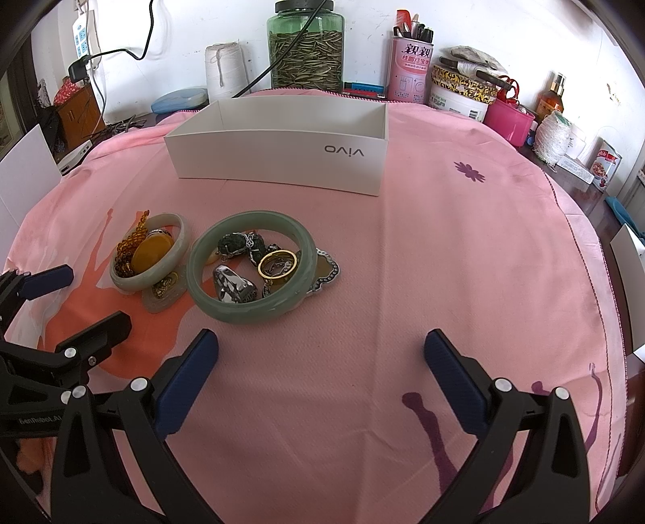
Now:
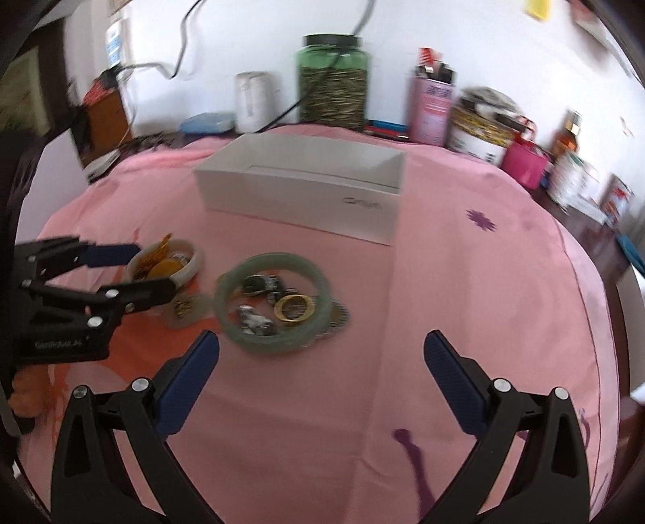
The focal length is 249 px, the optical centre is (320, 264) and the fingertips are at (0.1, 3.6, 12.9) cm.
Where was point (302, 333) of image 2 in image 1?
[289, 295]
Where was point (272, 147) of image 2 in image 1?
[246, 106]
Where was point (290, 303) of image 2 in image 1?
[274, 260]
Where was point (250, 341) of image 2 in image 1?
[231, 308]
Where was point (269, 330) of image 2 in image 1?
[252, 294]
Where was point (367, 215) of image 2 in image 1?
[350, 166]
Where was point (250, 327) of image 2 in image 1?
[230, 291]
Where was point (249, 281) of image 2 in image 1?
[226, 240]
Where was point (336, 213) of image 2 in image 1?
[317, 166]
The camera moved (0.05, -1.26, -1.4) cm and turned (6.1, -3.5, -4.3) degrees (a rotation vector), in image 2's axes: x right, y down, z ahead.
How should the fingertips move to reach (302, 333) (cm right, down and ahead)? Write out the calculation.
In image 1: (289, 295)
Lens distortion: too large to triangulate
Depth ~ 12.4 cm
Right of the camera ~ -0.9 cm
Down from the camera ~ 3.6 cm
From the fingertips = (right, down, depth) - fingertips = (-0.9, 3.6, 12.4) - (0.1, 3.6, 12.9) = (-1.0, 0.0, -0.5) cm
Would closing now pinch that exact spot? yes
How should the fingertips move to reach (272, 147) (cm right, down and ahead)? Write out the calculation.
In image 1: (246, 106)
Lens distortion: too large to triangulate
Depth ~ 25.7 cm
Right of the camera ~ -5.4 cm
Down from the camera ~ -13.3 cm
From the fingertips = (right, down, depth) - fingertips = (-5.4, -13.3, 25.7) - (0.1, 3.6, 12.9) = (-5.5, -16.9, 12.8) cm
Would closing now pinch that exact spot? no
